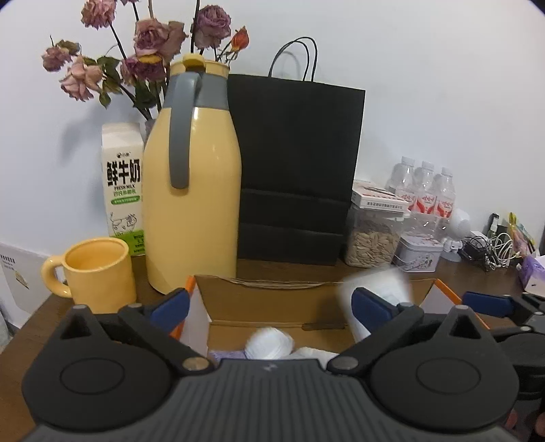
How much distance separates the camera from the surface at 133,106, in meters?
0.350 meters
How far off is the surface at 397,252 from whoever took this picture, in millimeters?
487 millimeters
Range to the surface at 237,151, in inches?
12.6 inches
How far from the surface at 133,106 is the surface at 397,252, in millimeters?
577 millimeters
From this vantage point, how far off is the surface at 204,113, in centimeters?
26.9 centimeters
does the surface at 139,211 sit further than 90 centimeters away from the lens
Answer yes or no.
No
